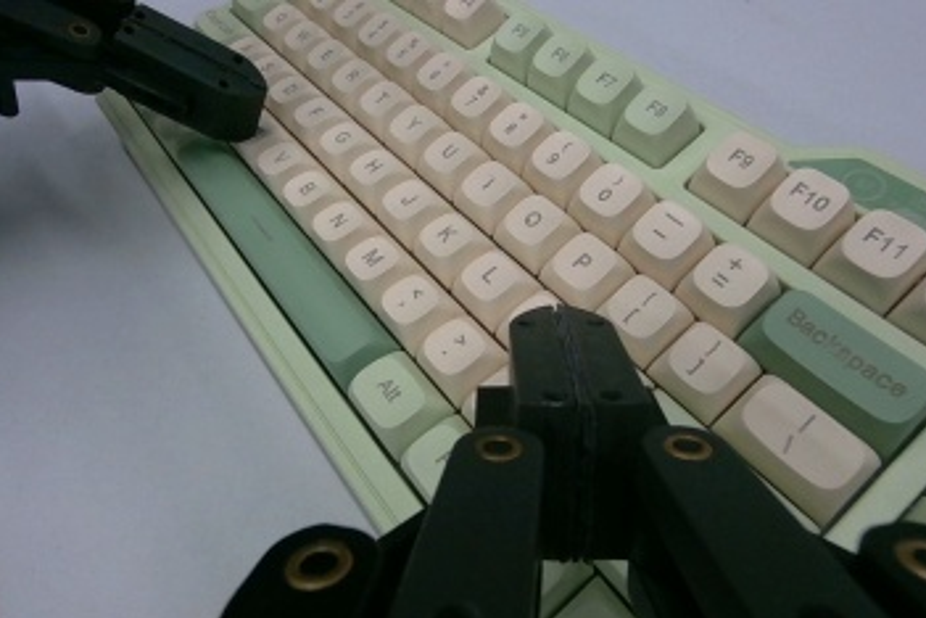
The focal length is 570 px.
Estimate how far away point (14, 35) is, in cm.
14.8
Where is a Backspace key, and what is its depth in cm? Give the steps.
Location: (856, 365)
Opposite edges: (817, 399), (867, 334)
Span in the image = √((867 - 817)² + (399 - 334)²) = 82 px
Actual span ≈ 1.7 cm
Depth = focal length · actual span / span in the image = 570 · 1.7 / 82 = 11.8 cm
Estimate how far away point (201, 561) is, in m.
0.149
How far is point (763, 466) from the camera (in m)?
0.115
